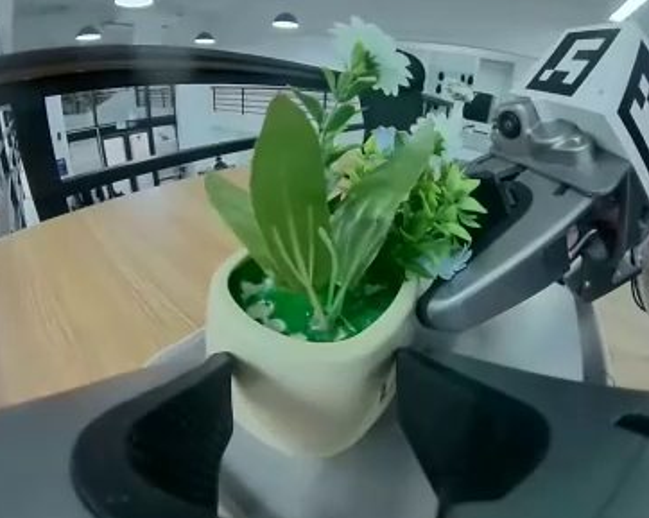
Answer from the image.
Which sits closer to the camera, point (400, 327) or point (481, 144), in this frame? point (400, 327)
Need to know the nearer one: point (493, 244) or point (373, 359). point (373, 359)
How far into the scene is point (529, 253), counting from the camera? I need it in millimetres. 106 mm
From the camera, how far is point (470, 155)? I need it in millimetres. 1350 mm
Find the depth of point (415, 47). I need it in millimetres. 4837 mm
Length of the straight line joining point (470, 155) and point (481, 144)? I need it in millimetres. 309 mm
